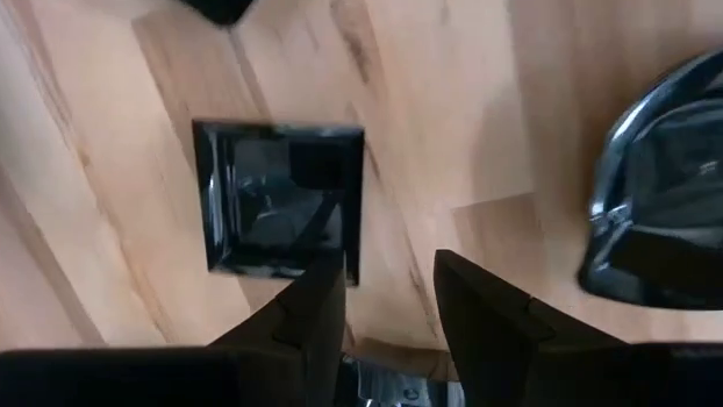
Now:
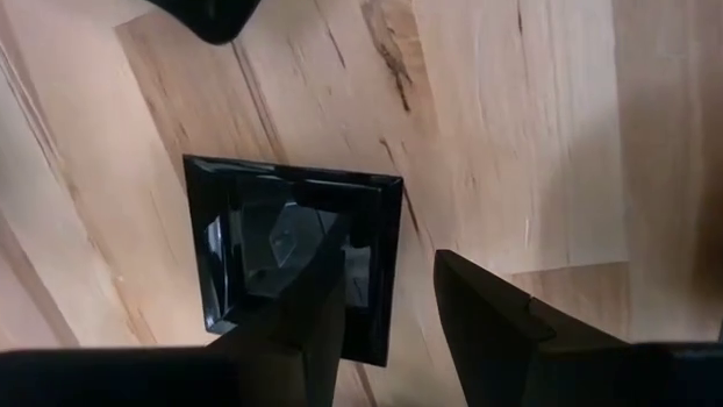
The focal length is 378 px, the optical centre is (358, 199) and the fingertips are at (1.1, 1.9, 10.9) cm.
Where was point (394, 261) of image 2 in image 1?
[360, 202]
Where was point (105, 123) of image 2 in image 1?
[117, 101]
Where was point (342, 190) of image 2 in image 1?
[317, 144]
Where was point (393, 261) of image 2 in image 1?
[359, 202]
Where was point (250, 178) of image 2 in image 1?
[245, 135]
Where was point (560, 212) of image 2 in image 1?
[483, 157]
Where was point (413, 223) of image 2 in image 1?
[373, 169]
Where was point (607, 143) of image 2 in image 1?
[510, 107]
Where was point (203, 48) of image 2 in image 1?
[206, 36]
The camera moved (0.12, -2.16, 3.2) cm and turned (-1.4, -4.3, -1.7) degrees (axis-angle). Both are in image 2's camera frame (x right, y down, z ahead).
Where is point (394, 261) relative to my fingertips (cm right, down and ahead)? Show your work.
In image 1: (360, 202)
Lens distortion: small
Corrected for the turn = (360, 202) rotated by (1.4, 4.3, 1.7) degrees = (388, 193)
Parallax in y = 193 - 261 = -68 px
Pixels from centre = 193 - 199 = -6 px
Depth = (focal length × move down - pixels from centre × move ahead) / parallax = (378 × (-2.16) - (-6) × 3.2) / (-68) = (-816.48 - (-19.2)) / (-68) = -797.28 / (-68) = 11.7 cm
Right of the camera = (x - centre x) × depth / focal length = (394 - 358) × 11.7 / 378 = 1.1 cm
Down from the camera = (y - centre y) × depth / focal length = (261 - 199) × 11.7 / 378 = 1.9 cm
Offset = (right, down, depth) - fingertips = (1.1, 1.9, 11.7) - (1.1, 1.9, 10.9) = (0.0, 0.0, 0.8) cm
Would the fingertips close on that exact spot? maybe
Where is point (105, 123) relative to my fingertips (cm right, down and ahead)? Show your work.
In image 1: (117, 101)
Lens distortion: small
Corrected for the turn = (117, 101) rotated by (1.4, 4.3, 1.7) degrees = (157, 89)
Parallax in x = 157 - 105 = 52 px
Pixels from centre = 157 - 358 = -201 px
Depth = (focal length × move right - pixels from centre × move ahead) / parallax = (378 × 0.12 - (-201) × 3.2) / 52 = (45.36 - (-643.2)) / 52 = 688.56 / 52 = 13.2 cm
Right of the camera ≈ -9.0 cm
Down from the camera ≈ -2.7 cm
Offset = (right, down, depth) - fingertips = (-9.0, -2.7, 13.2) - (1.1, 1.9, 10.9) = (-10.1, -4.6, 2.3) cm
Would the fingertips close on that exact spot? no
